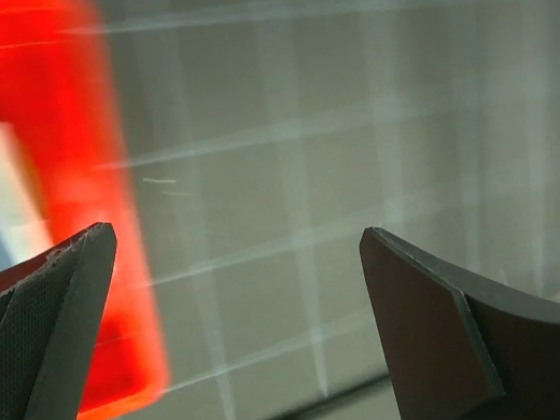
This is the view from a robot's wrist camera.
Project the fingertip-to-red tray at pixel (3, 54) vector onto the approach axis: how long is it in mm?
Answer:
Approx. 186 millimeters
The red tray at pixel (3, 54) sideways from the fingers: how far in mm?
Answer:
Left: 173 millimeters
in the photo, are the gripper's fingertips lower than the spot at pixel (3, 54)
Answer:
Yes
